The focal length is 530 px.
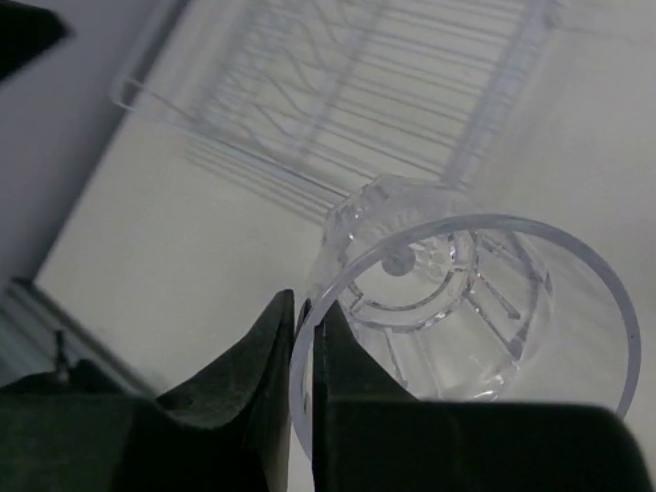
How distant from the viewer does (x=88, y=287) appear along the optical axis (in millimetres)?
692

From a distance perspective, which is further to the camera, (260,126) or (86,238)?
(86,238)

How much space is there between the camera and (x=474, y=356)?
189 mm

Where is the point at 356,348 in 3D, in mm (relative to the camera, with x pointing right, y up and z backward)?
(5, -20, -101)

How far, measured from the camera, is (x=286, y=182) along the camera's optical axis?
1.982ft

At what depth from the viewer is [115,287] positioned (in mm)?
673

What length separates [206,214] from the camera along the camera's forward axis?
641mm

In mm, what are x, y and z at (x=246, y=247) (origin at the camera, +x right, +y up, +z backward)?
(-95, -1, -606)

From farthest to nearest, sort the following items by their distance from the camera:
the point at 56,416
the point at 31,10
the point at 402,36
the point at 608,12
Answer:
1. the point at 402,36
2. the point at 608,12
3. the point at 31,10
4. the point at 56,416

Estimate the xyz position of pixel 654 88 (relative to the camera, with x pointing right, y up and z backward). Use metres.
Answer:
(0.295, 0.142, -0.469)

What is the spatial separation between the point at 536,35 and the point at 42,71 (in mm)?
590

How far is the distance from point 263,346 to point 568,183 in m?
0.451

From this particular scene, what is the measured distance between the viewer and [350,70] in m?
0.606

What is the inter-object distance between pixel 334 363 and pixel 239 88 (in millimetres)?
627

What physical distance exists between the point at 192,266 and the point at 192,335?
83 mm

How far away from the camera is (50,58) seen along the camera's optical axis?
65.6cm

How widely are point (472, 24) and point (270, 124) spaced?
0.255m

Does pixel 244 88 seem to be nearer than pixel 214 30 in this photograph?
Yes

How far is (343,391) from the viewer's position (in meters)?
0.079

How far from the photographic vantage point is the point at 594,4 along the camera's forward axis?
0.508m

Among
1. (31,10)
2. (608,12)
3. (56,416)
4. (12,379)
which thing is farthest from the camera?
(12,379)

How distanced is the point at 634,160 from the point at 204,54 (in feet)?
1.765

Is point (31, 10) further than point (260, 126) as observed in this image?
No
